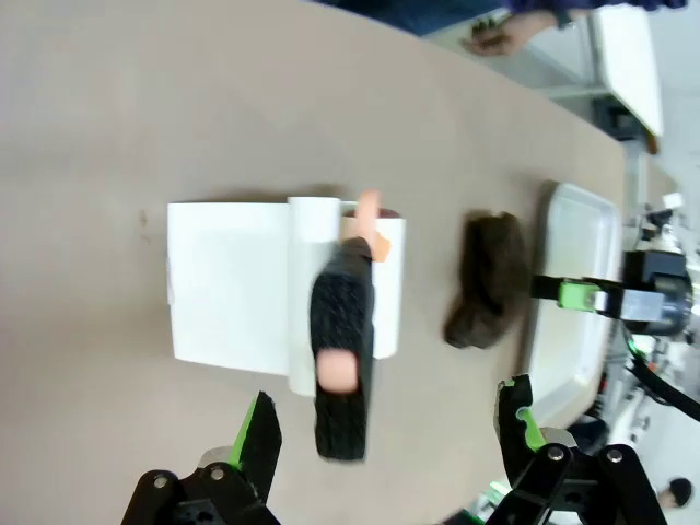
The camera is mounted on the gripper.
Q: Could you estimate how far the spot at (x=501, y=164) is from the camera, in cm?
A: 42.8 cm
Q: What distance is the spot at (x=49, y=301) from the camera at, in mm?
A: 192 mm
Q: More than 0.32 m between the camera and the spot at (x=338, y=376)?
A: no
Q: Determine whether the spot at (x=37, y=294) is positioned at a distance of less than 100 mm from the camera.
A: no
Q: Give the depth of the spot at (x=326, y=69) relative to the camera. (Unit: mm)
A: 279 mm
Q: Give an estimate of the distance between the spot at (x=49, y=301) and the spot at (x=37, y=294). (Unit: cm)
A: 0.9 cm
